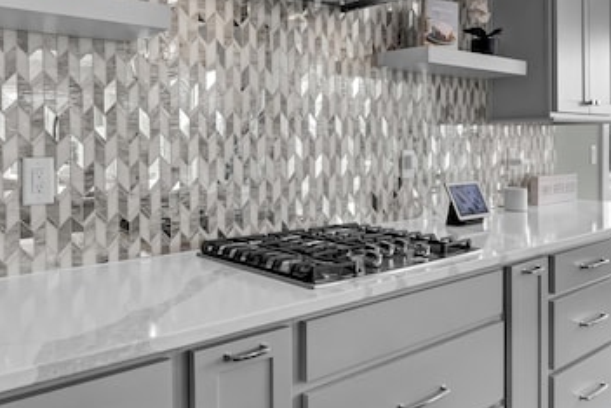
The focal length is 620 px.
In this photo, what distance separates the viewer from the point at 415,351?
174 cm

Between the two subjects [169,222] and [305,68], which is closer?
[169,222]

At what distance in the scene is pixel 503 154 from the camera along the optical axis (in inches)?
132

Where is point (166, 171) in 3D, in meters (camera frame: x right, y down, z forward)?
(-0.44, -0.10, 1.91)

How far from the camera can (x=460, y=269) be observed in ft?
6.02

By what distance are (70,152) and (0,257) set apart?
336 millimetres

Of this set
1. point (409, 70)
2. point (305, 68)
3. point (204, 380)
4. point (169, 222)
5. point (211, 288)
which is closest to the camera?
point (204, 380)

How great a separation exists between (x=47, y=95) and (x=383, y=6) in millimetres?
1534

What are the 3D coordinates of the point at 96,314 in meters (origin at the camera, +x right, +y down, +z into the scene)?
(-0.43, 0.23, 1.27)

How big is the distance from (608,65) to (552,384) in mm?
1902

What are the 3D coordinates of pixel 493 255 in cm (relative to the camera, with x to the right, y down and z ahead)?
(56, 15, 198)

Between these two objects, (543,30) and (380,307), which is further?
(543,30)

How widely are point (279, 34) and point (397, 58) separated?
54cm

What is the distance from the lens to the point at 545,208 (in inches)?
134

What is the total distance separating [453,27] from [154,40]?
1.43 metres

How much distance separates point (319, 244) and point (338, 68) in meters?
0.85

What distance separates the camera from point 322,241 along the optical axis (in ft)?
6.49

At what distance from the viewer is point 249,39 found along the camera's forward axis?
2.13 meters

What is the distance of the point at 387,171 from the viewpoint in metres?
2.65

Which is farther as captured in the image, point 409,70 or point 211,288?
point 409,70

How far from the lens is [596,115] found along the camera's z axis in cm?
337

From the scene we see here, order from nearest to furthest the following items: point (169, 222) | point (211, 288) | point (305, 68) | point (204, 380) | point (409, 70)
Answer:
point (204, 380) < point (211, 288) < point (169, 222) < point (305, 68) < point (409, 70)

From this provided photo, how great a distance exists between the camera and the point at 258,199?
2178 millimetres
